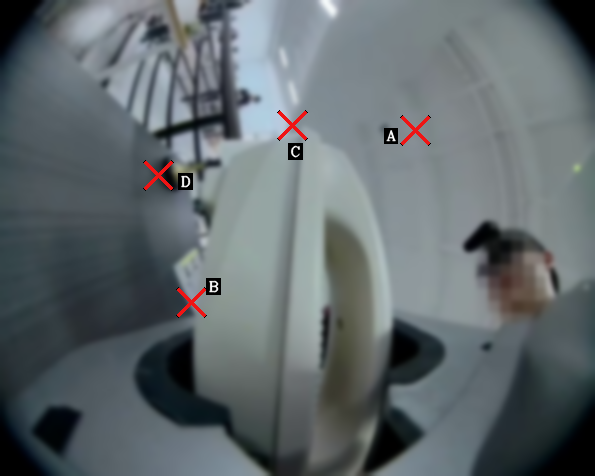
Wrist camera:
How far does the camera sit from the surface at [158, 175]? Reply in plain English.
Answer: Looks like 0.375 m.
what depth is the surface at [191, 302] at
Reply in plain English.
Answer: I'd say 0.444 m.
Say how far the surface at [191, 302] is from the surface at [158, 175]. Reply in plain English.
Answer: They're about 0.445 m apart.
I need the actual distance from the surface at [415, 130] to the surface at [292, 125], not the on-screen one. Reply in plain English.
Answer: Roughly 2.559 m in a straight line.
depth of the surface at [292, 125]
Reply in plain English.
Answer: It's roughly 3.089 m from the lens.
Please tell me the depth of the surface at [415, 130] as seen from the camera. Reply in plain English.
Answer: Roughly 1.812 m.
